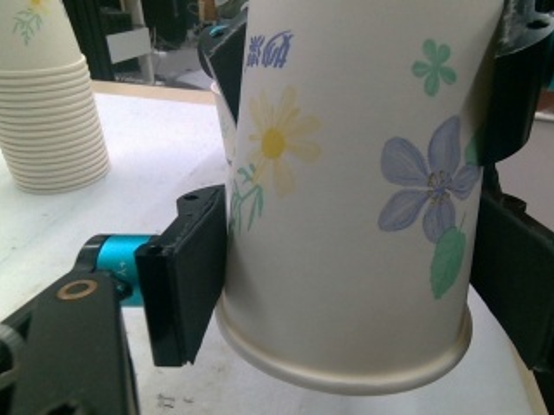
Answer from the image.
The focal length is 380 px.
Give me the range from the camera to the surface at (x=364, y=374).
The surface at (x=364, y=374) sits about 7.7 cm away.
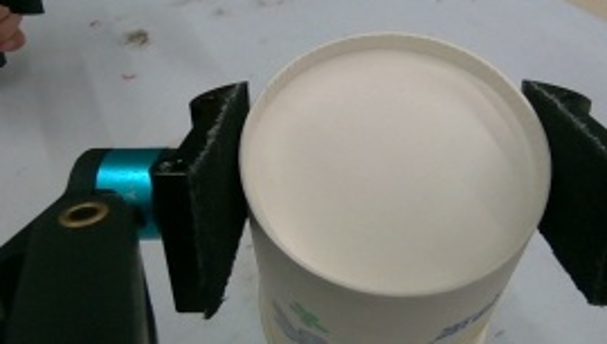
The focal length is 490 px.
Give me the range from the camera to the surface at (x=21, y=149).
The surface at (x=21, y=149) sits about 33.1 cm away.
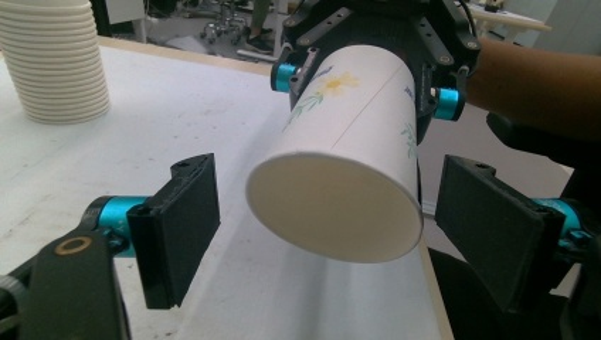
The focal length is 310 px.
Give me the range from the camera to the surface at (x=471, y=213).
The surface at (x=471, y=213) sits about 8.9 cm away.
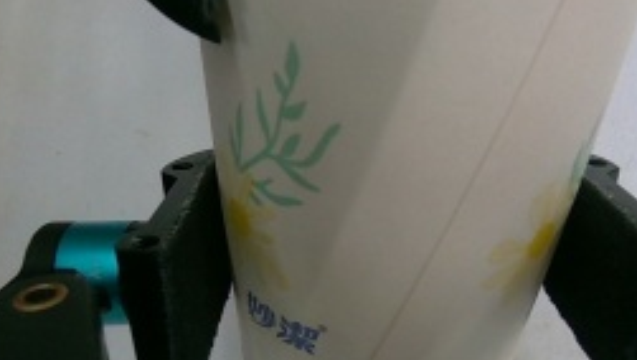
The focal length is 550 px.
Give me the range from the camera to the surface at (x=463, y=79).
The surface at (x=463, y=79) sits about 6.1 cm away.
